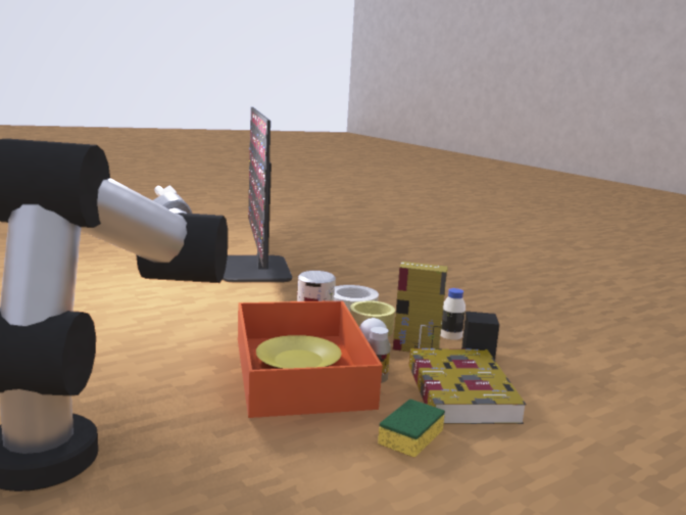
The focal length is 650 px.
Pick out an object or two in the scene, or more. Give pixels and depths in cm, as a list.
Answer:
- bottle (453, 315): 130.1 cm
- book (466, 386): 103.4 cm
- monitor (258, 214): 155.4 cm
- block (481, 332): 118.6 cm

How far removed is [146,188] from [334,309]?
1704mm

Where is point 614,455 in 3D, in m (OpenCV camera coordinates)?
(0.391, 0.286, 0.917)

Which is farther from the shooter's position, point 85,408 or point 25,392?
point 85,408

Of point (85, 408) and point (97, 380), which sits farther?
point (97, 380)

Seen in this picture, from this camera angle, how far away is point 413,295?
1212mm

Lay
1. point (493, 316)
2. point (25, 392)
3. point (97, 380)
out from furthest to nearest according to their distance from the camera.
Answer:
point (493, 316), point (97, 380), point (25, 392)

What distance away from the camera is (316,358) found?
1.178m

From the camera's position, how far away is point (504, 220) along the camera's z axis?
2575 millimetres

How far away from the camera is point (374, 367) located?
0.996 meters

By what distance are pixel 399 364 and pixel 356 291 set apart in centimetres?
30.5

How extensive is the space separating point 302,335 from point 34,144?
23.41 inches

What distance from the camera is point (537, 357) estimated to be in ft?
4.100

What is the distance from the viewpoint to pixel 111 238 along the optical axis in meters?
0.879

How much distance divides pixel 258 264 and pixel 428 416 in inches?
33.27

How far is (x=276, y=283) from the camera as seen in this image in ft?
5.280

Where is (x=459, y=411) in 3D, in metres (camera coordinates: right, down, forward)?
(0.178, 0.234, 0.981)

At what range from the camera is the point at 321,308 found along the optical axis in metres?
1.271
